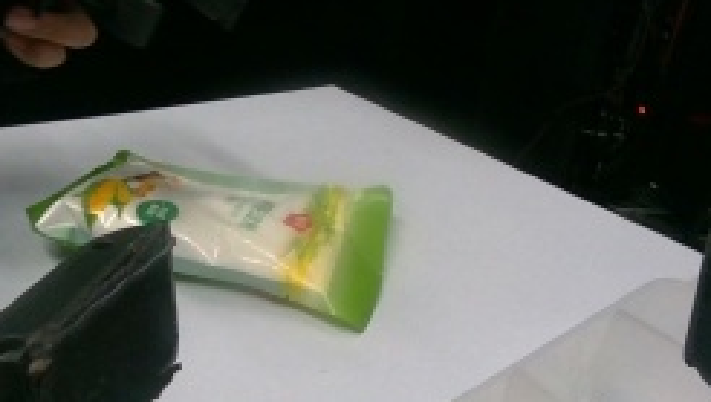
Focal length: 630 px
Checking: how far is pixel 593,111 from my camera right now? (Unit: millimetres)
1827 mm.
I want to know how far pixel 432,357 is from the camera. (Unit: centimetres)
About 35.1 cm from the camera.
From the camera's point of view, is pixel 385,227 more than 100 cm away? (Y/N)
N
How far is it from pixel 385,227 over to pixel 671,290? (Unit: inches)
It's about 7.5 in.
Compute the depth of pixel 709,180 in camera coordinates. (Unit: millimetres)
Estimated at 1707 mm.
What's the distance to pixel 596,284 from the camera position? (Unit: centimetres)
Somewhere near 43.9 cm.
